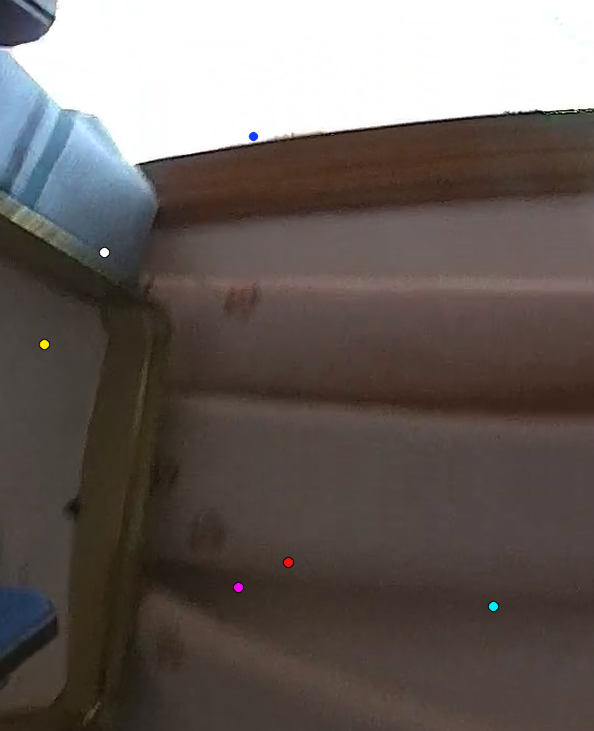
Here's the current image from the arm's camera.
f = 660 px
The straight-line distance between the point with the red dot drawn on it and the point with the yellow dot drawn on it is fourteen centimetres.
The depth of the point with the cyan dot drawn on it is twenty-three centimetres.
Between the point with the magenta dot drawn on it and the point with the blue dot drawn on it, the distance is twenty-eight centimetres.
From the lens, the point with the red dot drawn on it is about twenty-six centimetres away.
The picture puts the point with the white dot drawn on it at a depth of thirty-three centimetres.
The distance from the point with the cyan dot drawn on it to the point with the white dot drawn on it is twenty-five centimetres.
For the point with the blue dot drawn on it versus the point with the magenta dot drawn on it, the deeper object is the point with the blue dot drawn on it.
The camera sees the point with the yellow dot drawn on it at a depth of twenty-seven centimetres.
